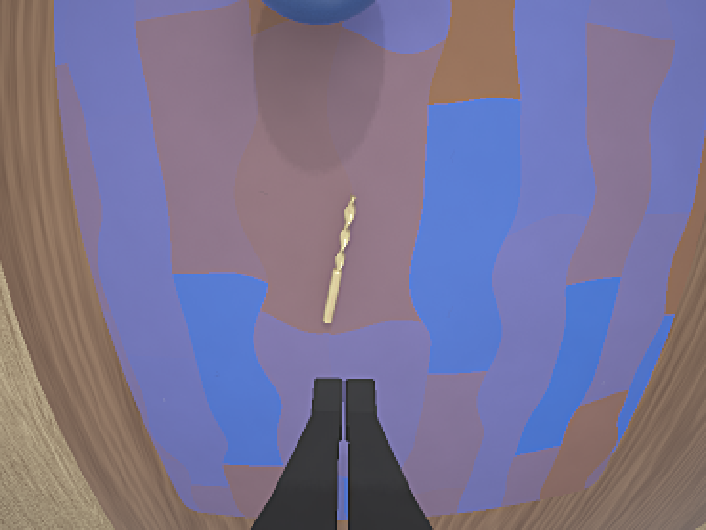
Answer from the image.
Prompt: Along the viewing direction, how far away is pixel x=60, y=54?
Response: Depth: 16 cm.

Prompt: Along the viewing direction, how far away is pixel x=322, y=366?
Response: Depth: 25 cm.

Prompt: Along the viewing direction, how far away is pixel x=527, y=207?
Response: Depth: 21 cm.

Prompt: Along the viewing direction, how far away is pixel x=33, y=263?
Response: Depth: 22 cm.

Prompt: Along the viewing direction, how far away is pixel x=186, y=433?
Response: Depth: 28 cm.

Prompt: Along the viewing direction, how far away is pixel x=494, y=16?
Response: Depth: 16 cm.

